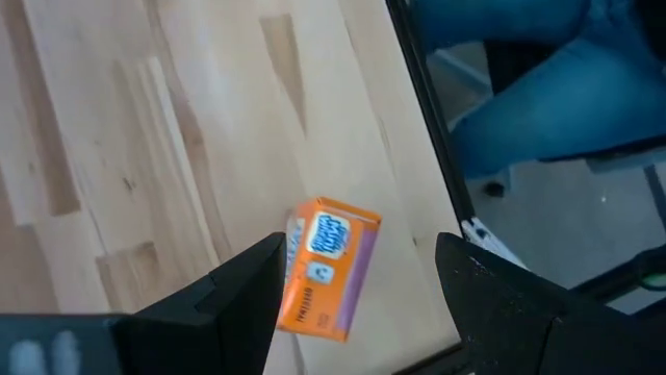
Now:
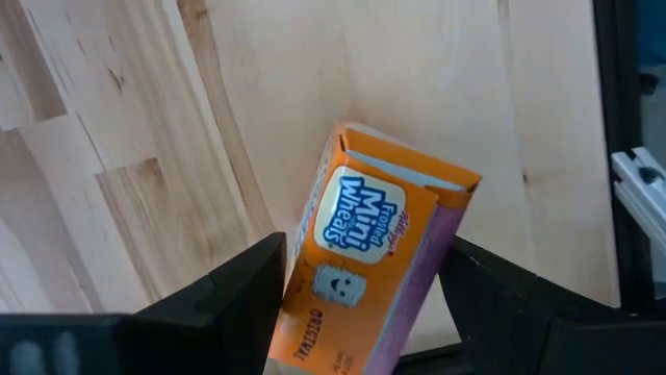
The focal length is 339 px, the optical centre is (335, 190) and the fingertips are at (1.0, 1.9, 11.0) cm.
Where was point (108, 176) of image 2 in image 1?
[108, 258]
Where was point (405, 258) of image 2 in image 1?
[351, 255]
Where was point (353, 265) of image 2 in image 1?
[327, 260]
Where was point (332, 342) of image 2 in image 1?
[317, 308]
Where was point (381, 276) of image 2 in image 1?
[341, 266]
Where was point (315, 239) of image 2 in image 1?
[307, 248]
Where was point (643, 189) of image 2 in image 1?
[481, 242]
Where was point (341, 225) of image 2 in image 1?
[320, 239]
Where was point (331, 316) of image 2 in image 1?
[316, 291]
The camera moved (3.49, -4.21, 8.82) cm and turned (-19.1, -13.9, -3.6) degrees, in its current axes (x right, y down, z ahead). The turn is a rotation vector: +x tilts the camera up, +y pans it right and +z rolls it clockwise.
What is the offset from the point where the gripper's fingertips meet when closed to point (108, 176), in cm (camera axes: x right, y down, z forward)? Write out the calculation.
In image 1: (108, 258)
Lens distortion: small
With the camera's turn undone = (108, 258) rotated by (19.1, 13.9, 3.6) degrees = (213, 132)
Parallax in x = 213 − 108 = 105 px
Pixels from centre = 213 − 335 = -122 px
Depth = (focal length × move right − pixels from centre × move ahead) / parallax = (339 × 3.49 − (-122) × 8.82) / 105 = (1183.11 − (-1076.04)) / 105 = 2259.15 / 105 = 21.5 cm
Right of the camera ≈ -14.6 cm
Down from the camera ≈ -0.9 cm
From the fingertips = (right, down, depth) − fingertips = (-14.6, -0.9, 21.5) − (1.0, 1.9, 11.0) = (-15.6, -2.8, 10.5) cm
Would the fingertips close on that exact spot? no
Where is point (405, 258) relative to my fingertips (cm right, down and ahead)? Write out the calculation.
In image 1: (351, 255)
Lens distortion: small
With the camera's turn undone = (351, 255) rotated by (19.1, 13.9, 3.6) degrees = (436, 144)
Parallax in y = 144 − 258 = -114 px
Pixels from centre = 144 − 190 = -46 px
Depth = (focal length × move down − pixels from centre × move ahead) / parallax = (339 × (-4.21) − (-46) × 8.82) / (-114) = (-1427.19 − (-405.72)) / (-114) = -1021.47 / (-114) = 9.0 cm
Right of the camera = (x − centre x) × depth / focal length = (405 − 335) × 9.0 / 339 = 1.9 cm
Down from the camera = (y − centre y) × depth / focal length = (258 − 190) × 9.0 / 339 = 1.8 cm
From the fingertips = (right, down, depth) − fingertips = (1.9, 1.8, 9.0) − (1.0, 1.9, 11.0) = (0.9, -0.1, -2.0) cm
Would the fingertips close on that exact spot? yes
